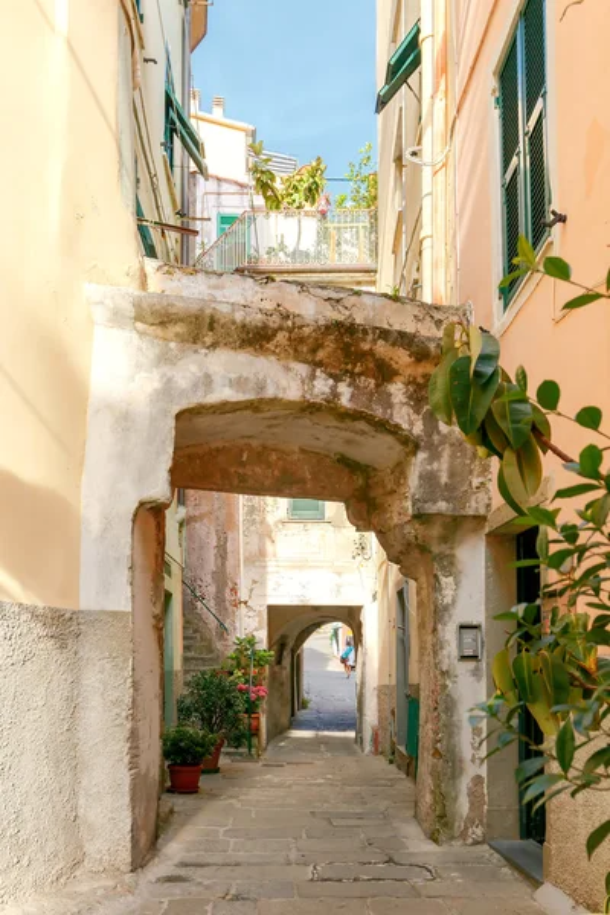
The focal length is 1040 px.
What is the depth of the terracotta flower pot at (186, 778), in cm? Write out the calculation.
Endpoints: (168, 778), (200, 778)
True span: about 29.5 cm
Apparent span = 200 - 168 = 32 px
Distance = focal length * true span / apparent span = 1040 * 29.5 / 32 = 958.8 cm
